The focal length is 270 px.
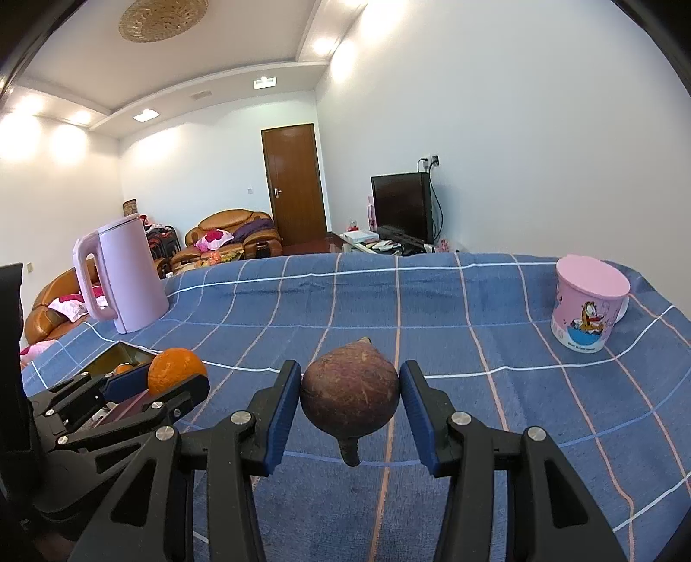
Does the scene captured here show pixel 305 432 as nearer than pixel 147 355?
Yes

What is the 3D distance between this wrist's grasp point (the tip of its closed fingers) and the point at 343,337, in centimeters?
18.1

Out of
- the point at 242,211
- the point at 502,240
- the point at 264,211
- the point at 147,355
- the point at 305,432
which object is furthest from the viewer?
the point at 264,211

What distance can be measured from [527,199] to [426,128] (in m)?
0.866

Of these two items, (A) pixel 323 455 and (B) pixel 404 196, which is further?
(B) pixel 404 196

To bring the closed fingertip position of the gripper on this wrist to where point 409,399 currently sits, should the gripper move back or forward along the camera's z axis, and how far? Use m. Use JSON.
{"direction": "back", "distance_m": 0.032}

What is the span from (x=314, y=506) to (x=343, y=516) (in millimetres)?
20

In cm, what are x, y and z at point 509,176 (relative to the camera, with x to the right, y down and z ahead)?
(72.7, -54.6, 94.9)

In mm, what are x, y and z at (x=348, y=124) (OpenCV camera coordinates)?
(-4, -1967, 2566)

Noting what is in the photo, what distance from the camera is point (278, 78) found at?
277.2 cm

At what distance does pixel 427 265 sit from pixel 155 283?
19.68 inches

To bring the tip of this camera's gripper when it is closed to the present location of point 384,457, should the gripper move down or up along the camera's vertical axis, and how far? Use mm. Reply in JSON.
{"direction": "down", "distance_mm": 75}

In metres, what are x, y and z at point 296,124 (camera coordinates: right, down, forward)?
(-0.857, -2.837, 3.636)

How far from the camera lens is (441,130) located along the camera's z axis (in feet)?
4.181

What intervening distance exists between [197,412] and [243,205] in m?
4.231

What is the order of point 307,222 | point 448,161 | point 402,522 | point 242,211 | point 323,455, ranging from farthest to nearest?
1. point 307,222
2. point 242,211
3. point 448,161
4. point 323,455
5. point 402,522

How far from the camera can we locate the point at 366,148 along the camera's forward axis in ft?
7.536

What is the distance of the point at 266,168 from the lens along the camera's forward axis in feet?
12.324

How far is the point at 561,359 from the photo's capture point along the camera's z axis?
8.20 inches

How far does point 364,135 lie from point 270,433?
107.95 inches

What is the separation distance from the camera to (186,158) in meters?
3.231

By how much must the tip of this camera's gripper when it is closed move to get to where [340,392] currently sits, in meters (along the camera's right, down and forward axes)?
(-0.004, 0.001, -0.030)

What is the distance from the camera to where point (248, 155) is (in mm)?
3574

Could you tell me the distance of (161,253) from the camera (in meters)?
3.127

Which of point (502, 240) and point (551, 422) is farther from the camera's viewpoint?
point (502, 240)

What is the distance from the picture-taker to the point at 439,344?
27.3cm

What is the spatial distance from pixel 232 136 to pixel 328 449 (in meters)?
4.564
